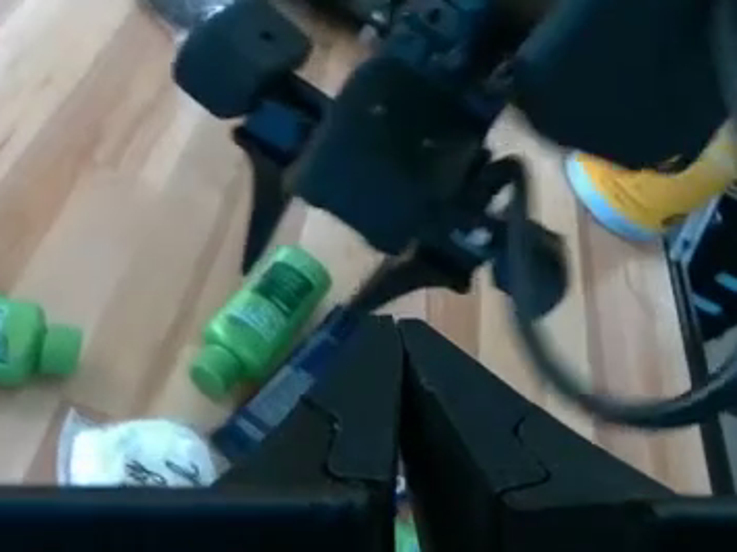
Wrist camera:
1. Between point (x=252, y=341) and point (x=704, y=480), what's the distance? Measure in cm. Round it. Leave out the unit.
33
2. Range to point (x=23, y=326)? Measure in cm. Round it. Leave out the unit.
29
3. How far into the scene is point (x=441, y=304), counting from the camera? Measure in cm. Round it. Leave out the unit.
45
4. Kindly provide the distance between point (x=584, y=424) and point (x=526, y=46). Measure in cm. Round it. Leave out the unit.
33
